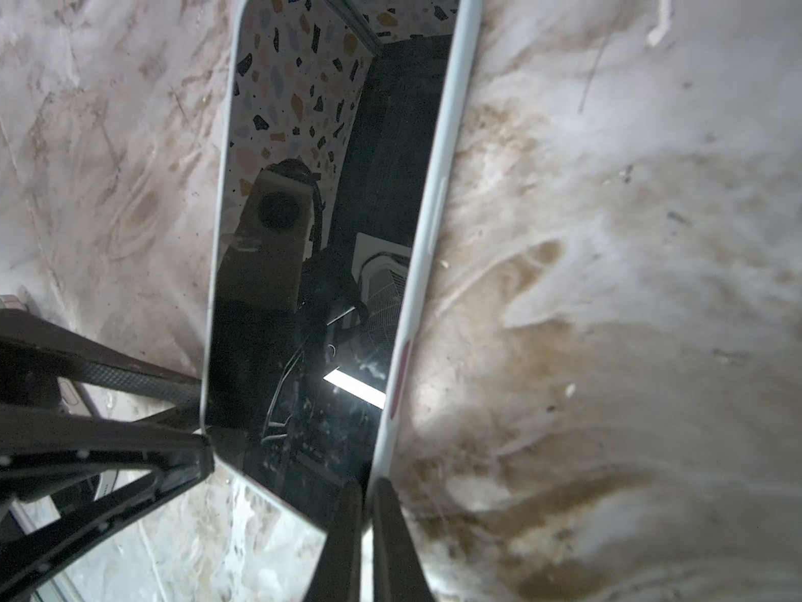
The phone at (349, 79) is the target. How far do I shift sideways and vertically to align (mm)? Answer: left by 4, then up by 97
fingertips to the phone, forward component along the gripper's pointing direction only (mm)? Just the number. Answer: 54
